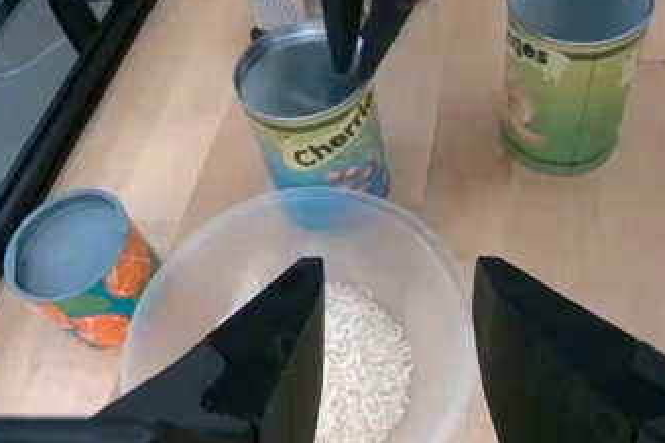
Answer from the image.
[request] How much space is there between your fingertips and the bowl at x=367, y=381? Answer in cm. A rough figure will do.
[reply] 21 cm.
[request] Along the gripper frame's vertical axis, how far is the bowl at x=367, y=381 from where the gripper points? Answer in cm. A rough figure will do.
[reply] Down: 14 cm.
